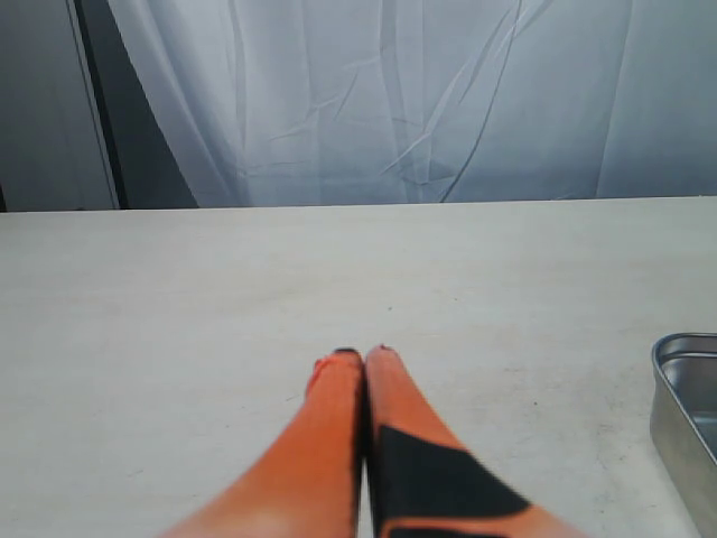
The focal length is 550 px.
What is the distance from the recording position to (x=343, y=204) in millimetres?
792

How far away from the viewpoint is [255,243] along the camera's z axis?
60.9cm

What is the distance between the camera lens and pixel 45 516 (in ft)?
1.03

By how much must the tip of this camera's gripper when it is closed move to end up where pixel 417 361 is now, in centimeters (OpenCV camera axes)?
(4.5, 6.0, 31.1)

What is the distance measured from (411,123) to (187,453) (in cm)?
52.5

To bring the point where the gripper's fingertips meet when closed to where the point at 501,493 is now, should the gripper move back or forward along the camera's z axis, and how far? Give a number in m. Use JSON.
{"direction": "back", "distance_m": 0.052}

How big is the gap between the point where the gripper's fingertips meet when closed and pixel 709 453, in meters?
0.24

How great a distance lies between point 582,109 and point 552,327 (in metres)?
0.40

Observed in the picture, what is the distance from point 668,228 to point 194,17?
61.5 centimetres

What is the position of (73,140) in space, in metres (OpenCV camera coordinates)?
(-0.413, -0.151, 0.812)

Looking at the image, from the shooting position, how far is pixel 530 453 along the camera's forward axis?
0.35 metres

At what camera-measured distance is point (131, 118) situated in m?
0.80

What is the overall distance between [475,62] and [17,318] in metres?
0.59

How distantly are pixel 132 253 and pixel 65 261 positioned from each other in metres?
0.07

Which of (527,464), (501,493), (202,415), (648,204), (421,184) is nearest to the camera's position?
(501,493)

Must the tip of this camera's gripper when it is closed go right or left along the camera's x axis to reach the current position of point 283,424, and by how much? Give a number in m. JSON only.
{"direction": "left", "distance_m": 0.051}

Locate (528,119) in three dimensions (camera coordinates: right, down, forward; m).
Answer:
(0.232, -0.169, 0.750)

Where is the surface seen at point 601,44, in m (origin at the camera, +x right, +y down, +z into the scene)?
(0.310, -0.254, 0.708)

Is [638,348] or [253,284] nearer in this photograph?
[638,348]

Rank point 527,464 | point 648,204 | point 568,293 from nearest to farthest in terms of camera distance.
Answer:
point 527,464, point 568,293, point 648,204

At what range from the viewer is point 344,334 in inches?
18.14

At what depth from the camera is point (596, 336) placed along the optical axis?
1.504 feet

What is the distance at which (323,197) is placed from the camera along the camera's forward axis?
0.79 m

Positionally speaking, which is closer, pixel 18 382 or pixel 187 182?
pixel 18 382

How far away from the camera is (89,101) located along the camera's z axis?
0.79 metres

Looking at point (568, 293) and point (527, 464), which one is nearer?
point (527, 464)

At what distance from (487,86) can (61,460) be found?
624mm
